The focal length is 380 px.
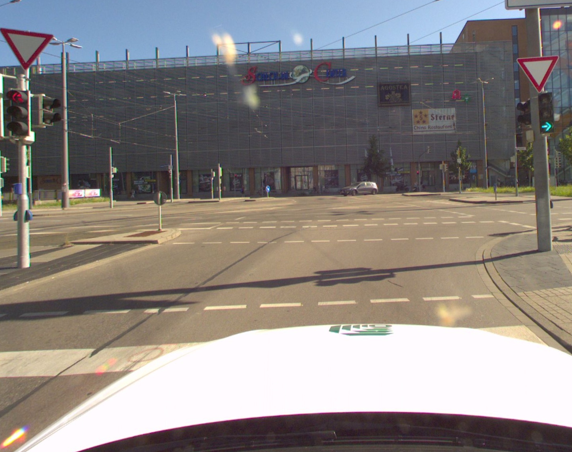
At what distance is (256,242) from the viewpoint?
10.2 metres

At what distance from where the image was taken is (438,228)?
11402mm

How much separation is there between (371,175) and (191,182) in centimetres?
3031

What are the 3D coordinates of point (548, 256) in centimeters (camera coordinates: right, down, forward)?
(494, 61, 660)

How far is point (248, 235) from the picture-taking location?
11.5m

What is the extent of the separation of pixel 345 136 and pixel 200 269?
56.5m

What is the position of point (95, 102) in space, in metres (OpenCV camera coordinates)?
(-31.58, -21.10, 70.30)

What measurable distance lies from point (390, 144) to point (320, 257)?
55.4 meters

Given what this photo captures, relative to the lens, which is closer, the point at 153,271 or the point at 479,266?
the point at 479,266

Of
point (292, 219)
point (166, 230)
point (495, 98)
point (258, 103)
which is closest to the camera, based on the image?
point (166, 230)

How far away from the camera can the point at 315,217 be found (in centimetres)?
1597

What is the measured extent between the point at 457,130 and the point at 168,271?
5950 centimetres

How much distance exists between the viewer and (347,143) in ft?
200

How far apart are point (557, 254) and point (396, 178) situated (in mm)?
55598

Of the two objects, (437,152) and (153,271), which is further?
(437,152)

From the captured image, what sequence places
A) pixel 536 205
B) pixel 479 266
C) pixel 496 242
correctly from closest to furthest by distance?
1. pixel 479 266
2. pixel 496 242
3. pixel 536 205

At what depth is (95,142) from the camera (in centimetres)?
7083

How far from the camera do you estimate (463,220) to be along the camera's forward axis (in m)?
13.1

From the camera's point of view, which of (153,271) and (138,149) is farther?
(138,149)

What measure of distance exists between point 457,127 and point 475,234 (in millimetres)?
53602

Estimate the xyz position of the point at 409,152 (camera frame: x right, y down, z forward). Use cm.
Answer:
(2001, -1149, 5856)

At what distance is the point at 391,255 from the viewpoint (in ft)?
25.6

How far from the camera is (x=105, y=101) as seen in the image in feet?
228
